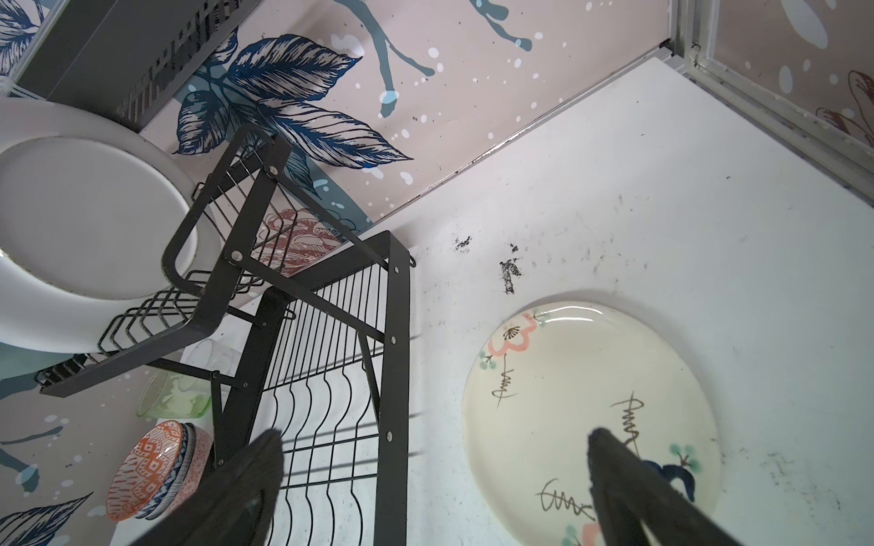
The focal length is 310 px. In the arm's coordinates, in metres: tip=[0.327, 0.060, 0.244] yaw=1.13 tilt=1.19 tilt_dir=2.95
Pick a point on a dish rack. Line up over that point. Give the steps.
Dish rack: at (320, 381)
Going straight down, the gripper lands at: (578, 487)
Gap right in the image ≈ -0.319 m
Gap up in the image ≈ 0.133 m
Image right, in the arm's axes = (cos(yaw), sin(yaw)) = (cos(1.13), sin(1.13)) = (0.427, 0.904)
Image up, in the arm's axes = (-sin(yaw), cos(yaw)) = (-0.904, 0.427)
Move = gap right × image right + gap up × image up = -0.319 × (0.427, 0.904) + 0.133 × (-0.904, 0.427) = (-0.256, -0.232) m
Goal = tip + move = (0.327, 0.060) + (-0.256, -0.232) = (0.071, -0.172) m
Distance to move = √((-0.256)² + (-0.232)²) = 0.345 m
Lined up before the move (within 0.02 m)? 0.345 ≥ 0.02, so no
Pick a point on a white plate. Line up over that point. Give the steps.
White plate: at (571, 370)
Going straight down, the gripper lands at: (578, 487)
Gap right in the image ≈ 0.018 m, ignoring height (the point only appears left of the landing spot because of the viewpoint)
Gap up in the image ≈ 0.085 m
Image right, in the arm's axes = (cos(yaw), sin(yaw)) = (cos(1.13), sin(1.13)) = (0.427, 0.904)
Image up, in the arm's axes = (-sin(yaw), cos(yaw)) = (-0.904, 0.427)
Move = gap right × image right + gap up × image up = 0.018 × (0.427, 0.904) + 0.085 × (-0.904, 0.427) = (-0.069, 0.053) m
Goal = tip + move = (0.327, 0.060) + (-0.069, 0.053) = (0.258, 0.113) m
Distance to move = √((-0.069)² + 0.053²) = 0.087 m
Lined up before the move (within 0.02 m)? 0.087 ≥ 0.02, so no
